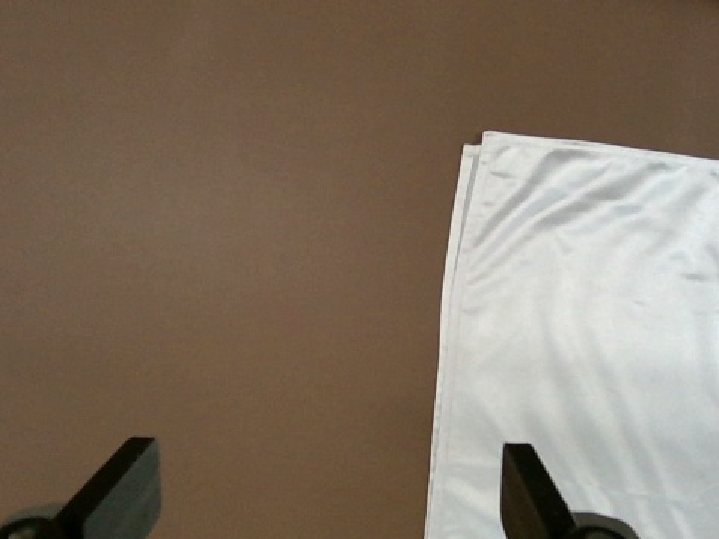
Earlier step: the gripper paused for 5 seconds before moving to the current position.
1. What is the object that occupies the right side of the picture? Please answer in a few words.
A white cloth
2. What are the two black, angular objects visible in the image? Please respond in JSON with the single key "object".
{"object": "gripper fingers"}
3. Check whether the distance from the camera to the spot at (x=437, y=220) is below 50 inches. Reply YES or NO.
YES.
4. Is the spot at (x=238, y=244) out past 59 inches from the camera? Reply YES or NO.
NO.
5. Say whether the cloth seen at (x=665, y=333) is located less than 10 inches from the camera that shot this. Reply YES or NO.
NO.
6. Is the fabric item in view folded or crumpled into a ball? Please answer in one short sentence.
The fabric item is folded.
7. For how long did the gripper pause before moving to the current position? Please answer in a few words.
5 seconds
